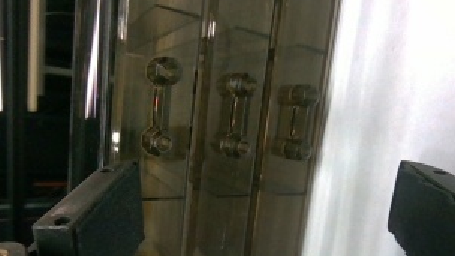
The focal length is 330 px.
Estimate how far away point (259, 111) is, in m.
0.147
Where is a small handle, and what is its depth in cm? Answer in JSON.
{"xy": [162, 68], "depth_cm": 11.8}
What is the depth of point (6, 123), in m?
1.374
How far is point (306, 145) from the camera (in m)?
0.161
